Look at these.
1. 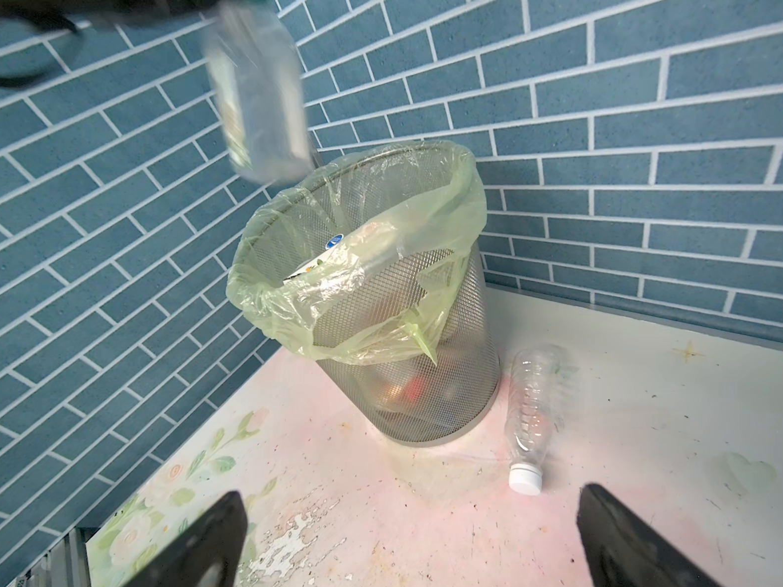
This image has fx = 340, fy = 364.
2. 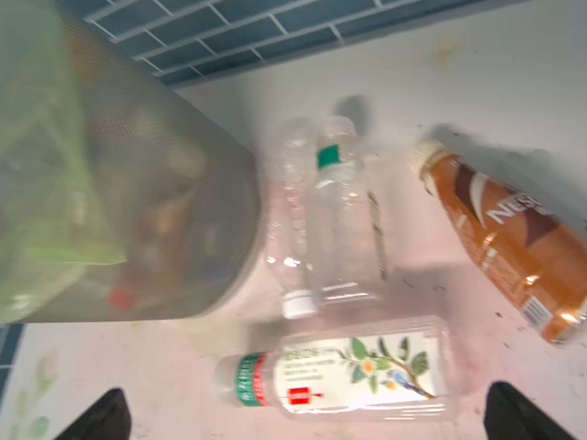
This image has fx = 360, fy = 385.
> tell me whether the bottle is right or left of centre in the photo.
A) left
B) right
B)
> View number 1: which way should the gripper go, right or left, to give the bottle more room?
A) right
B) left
B)
